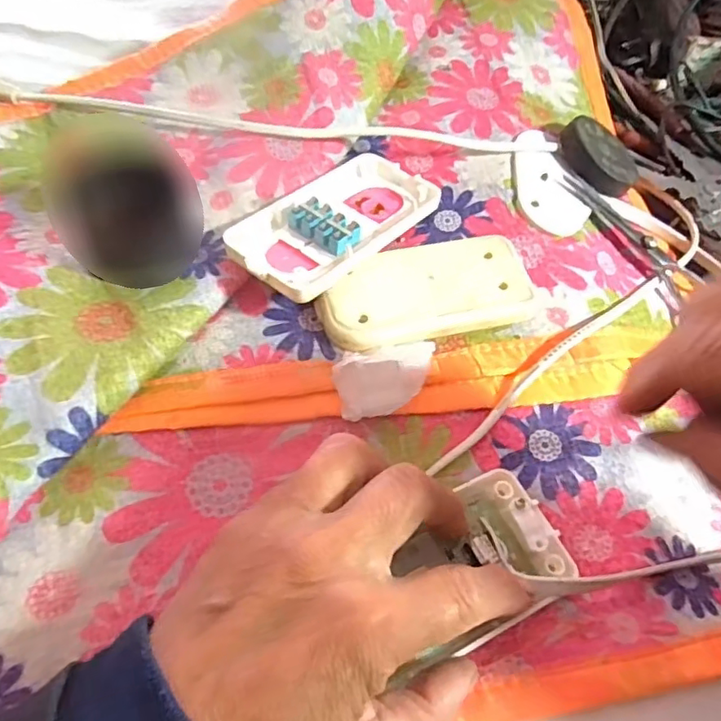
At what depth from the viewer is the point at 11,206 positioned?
0.310 metres

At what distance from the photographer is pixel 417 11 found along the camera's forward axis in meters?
0.394

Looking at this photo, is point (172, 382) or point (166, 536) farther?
point (172, 382)

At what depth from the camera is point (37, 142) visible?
1.106 ft

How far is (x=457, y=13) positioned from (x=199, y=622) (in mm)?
442

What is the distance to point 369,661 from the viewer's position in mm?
173

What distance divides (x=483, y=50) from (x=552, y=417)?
11.05 inches

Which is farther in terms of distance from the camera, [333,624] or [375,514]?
[375,514]

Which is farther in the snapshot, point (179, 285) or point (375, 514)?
point (179, 285)

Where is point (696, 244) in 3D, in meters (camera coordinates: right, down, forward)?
(0.224, -0.078, 0.386)

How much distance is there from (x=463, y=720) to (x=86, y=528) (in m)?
0.175

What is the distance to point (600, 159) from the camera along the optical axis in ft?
1.212

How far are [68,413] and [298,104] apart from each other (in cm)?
22.4

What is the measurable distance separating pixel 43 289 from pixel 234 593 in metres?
0.182

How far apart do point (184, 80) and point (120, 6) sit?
5.68 inches

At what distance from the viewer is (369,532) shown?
0.201m

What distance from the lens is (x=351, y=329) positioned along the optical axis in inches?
11.54

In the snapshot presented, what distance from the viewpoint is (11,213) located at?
0.308 meters

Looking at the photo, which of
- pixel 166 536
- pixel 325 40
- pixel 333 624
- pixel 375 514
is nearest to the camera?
pixel 333 624

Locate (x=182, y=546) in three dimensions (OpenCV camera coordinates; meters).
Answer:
(-0.078, 0.081, 0.252)

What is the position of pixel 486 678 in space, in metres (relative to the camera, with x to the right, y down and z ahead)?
(0.051, 0.128, 0.233)

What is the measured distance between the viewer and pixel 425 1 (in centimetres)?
39.7

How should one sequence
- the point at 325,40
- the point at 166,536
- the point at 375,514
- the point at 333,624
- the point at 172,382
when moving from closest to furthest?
1. the point at 333,624
2. the point at 375,514
3. the point at 166,536
4. the point at 172,382
5. the point at 325,40
